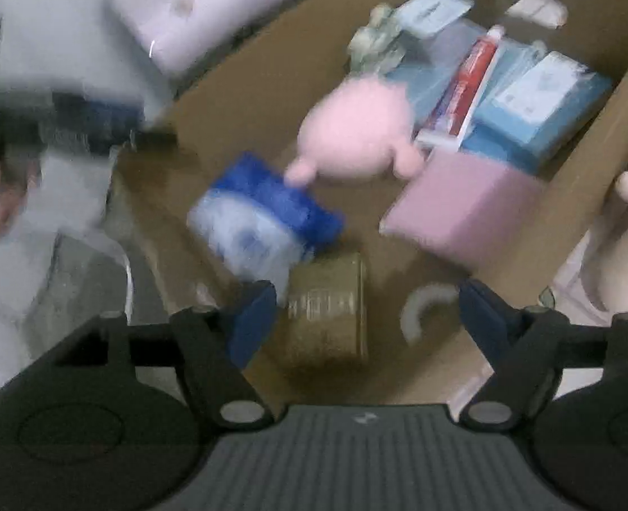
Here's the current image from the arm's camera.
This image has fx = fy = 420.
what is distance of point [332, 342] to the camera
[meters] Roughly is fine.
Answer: 0.27
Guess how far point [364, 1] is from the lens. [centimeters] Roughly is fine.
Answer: 36
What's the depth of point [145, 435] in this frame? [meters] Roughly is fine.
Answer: 0.05
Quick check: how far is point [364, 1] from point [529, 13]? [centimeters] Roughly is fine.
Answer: 17
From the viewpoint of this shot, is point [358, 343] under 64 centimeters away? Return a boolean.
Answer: True
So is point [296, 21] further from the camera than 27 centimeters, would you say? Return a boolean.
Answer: True
